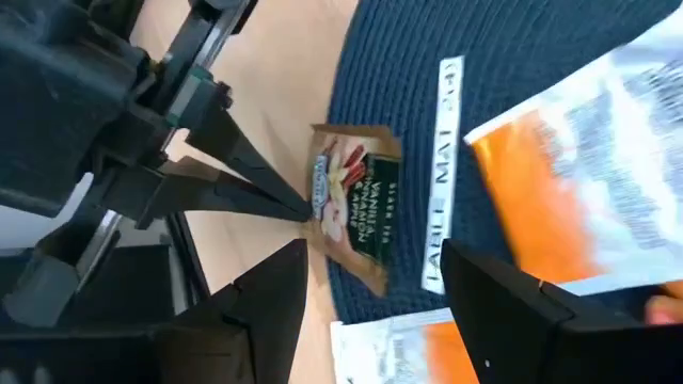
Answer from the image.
Distance of the spot at <329, 211> relative to the spot at <79, 133>? Answer in m.
Answer:
Approx. 0.107 meters.
What's the range from the camera to the spot at <79, 133>? Answer in m.
Answer:
Approx. 0.094 meters.
depth check: the spot at <524, 356> beyond the spot at <657, 172>? Return a boolean.
Answer:
False
How much farther away does the spot at <329, 211> sit than the spot at <600, 74>? Answer in m.
Answer:
Approx. 0.072 meters.
